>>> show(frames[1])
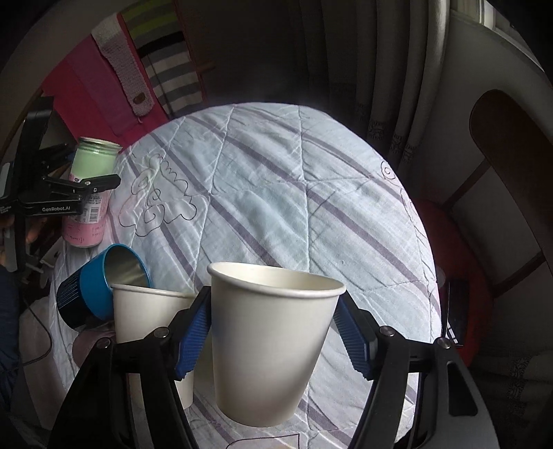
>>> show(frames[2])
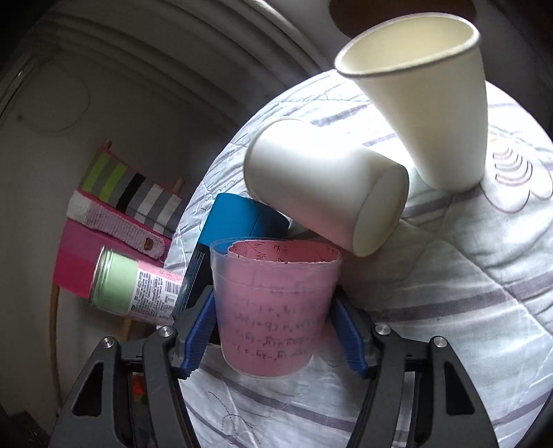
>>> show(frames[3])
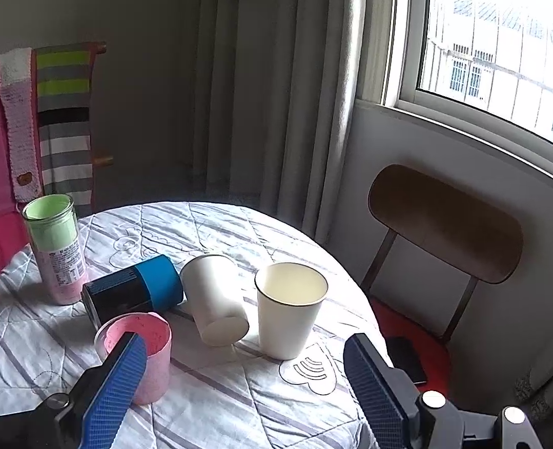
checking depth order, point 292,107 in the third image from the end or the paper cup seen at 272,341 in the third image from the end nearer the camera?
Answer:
The paper cup seen at 272,341 in the third image from the end
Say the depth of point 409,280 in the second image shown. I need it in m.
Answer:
0.094 m
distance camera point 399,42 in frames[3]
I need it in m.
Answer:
0.789 m
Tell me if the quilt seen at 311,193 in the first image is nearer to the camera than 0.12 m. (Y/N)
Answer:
N
